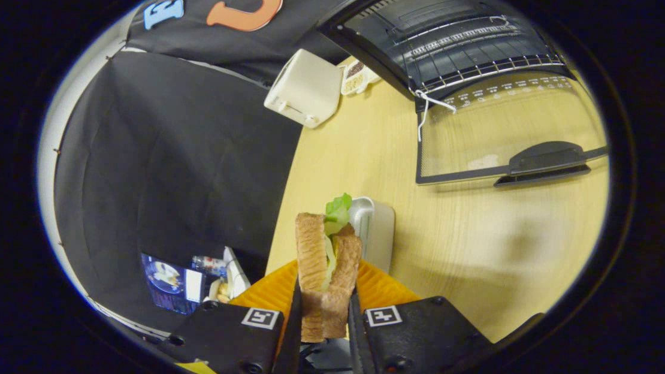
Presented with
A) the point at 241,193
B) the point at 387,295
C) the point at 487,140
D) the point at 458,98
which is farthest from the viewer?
the point at 241,193

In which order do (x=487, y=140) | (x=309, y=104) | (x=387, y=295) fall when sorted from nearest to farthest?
(x=387, y=295) < (x=487, y=140) < (x=309, y=104)

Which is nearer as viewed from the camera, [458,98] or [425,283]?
[425,283]

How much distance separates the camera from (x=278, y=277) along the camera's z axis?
0.348 feet

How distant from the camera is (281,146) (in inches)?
34.37

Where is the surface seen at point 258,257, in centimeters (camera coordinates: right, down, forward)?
(-40.2, 44.5, 96.0)

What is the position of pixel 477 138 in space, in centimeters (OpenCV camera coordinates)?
(17.0, -6.5, 17.7)

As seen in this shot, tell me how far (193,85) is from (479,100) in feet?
3.22

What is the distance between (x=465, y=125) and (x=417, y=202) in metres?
0.13

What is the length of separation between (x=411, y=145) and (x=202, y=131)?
2.717ft

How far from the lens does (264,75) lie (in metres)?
0.69

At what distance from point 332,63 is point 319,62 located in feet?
0.77

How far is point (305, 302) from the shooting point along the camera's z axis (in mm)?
88

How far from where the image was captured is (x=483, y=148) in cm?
16.8

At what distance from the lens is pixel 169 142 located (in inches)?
24.46

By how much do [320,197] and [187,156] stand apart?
69.5cm

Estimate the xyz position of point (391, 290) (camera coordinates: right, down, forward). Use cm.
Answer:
(3.3, 6.5, 9.0)

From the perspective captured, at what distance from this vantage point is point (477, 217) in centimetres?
15.7

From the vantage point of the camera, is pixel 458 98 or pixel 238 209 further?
pixel 238 209

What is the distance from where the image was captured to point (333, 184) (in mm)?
387

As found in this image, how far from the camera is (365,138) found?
1.137 ft

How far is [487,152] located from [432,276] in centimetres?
16.6

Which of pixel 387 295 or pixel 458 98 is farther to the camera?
pixel 458 98
